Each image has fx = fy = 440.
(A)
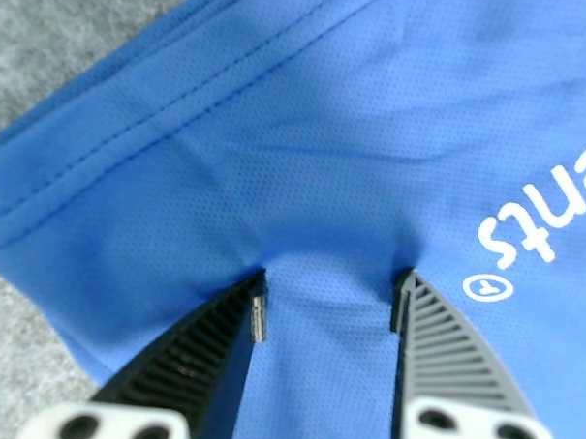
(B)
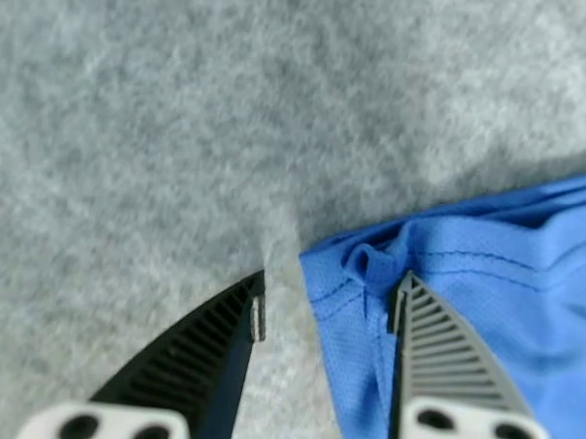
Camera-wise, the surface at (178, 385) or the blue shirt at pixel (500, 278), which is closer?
The surface at (178, 385)
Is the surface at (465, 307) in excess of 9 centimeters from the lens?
Yes
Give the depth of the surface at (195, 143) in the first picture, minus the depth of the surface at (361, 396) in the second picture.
-4.5 centimeters
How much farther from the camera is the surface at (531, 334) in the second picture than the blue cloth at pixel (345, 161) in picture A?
3.9 centimeters
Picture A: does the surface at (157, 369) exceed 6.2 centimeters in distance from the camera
Yes
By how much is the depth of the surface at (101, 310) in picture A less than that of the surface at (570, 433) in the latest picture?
4.3 centimeters
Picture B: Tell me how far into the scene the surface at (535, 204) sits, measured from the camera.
14.7 centimeters
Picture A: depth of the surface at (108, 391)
8.1 centimeters
